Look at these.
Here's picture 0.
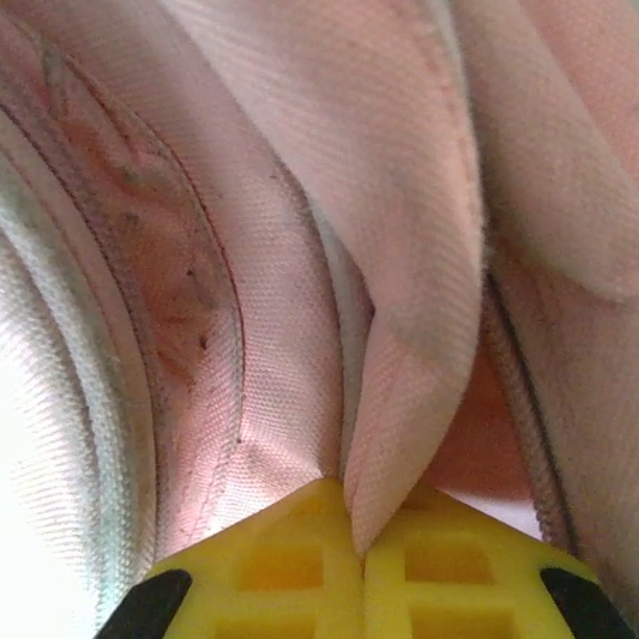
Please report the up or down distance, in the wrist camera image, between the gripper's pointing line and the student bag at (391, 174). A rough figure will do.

Up by 6 cm

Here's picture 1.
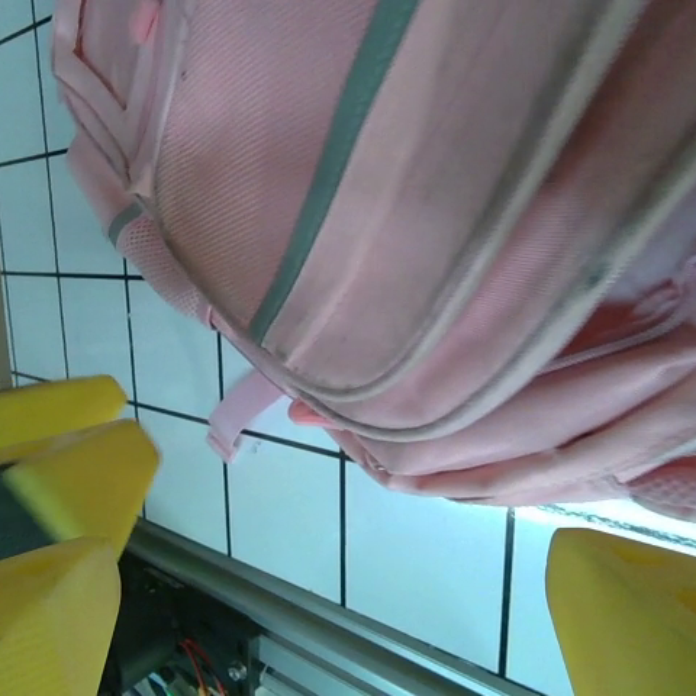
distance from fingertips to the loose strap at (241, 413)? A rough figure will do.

Approximately 29 cm

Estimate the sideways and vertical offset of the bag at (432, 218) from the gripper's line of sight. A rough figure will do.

Right by 3 cm, then up by 4 cm

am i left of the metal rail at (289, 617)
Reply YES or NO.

NO

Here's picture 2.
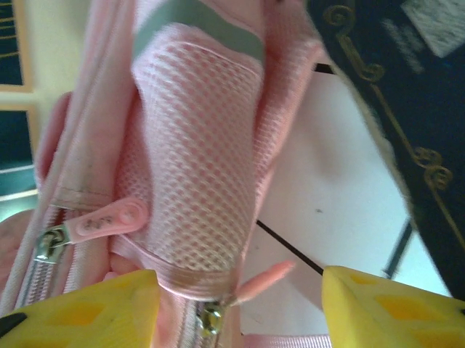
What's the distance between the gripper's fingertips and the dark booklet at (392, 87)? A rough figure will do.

Approximately 8 cm

